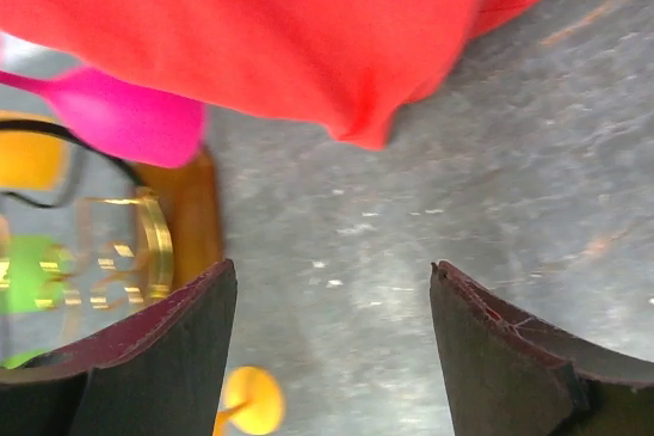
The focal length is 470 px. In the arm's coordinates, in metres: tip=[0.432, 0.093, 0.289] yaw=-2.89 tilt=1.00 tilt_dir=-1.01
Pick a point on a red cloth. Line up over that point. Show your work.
Red cloth: at (328, 31)
Where the gripper would land: (471, 257)
Error right in the image ~ -0.051 m
Error up in the image ~ 0.135 m
Image right, in the arm's axes = (cos(yaw), sin(yaw)) = (cos(-2.89), sin(-2.89)) = (-0.969, -0.249)
Image up, in the arm's axes = (-sin(yaw), cos(yaw)) = (0.249, -0.969)
Move = error right * image right + error up * image up = -0.051 * (-0.969, -0.249) + 0.135 * (0.249, -0.969) = (0.083, -0.118) m
Goal = tip + move = (0.432, 0.093) + (0.083, -0.118) = (0.515, -0.025) m
Distance to move = sqrt(0.083**2 + (-0.118)**2) = 0.144 m
Lined up before the move (within 0.02 m)? 0.144 >= 0.02, so no
